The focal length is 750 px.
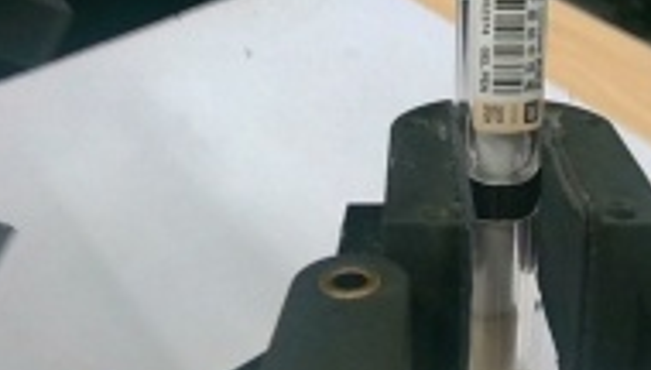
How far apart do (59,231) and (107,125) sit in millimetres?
69

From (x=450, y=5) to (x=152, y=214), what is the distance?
242mm

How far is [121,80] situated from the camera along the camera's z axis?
0.40 metres

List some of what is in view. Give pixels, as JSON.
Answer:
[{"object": "pen", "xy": [505, 22]}]

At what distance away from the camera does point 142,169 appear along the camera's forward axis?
35.3 cm

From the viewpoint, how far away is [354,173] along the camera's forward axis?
34.1 centimetres

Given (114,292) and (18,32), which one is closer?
(18,32)

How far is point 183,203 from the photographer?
1.101 ft

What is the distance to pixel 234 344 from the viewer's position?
0.923 ft

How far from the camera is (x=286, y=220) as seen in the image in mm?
324

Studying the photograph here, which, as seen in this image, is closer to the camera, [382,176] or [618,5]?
[382,176]

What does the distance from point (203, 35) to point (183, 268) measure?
6.61 inches

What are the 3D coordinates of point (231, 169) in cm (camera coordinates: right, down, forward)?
(-4.1, -0.8, 34.9)

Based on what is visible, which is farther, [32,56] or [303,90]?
[303,90]

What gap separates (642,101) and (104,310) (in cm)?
28.5

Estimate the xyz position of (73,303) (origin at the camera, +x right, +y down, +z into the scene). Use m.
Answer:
(-0.094, 0.044, 0.303)

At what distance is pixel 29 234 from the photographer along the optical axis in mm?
330

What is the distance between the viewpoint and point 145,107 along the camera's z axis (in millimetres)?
386
